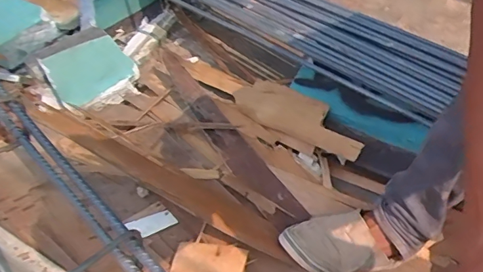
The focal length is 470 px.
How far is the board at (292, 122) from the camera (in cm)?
91.9
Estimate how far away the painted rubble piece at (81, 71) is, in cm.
109.2
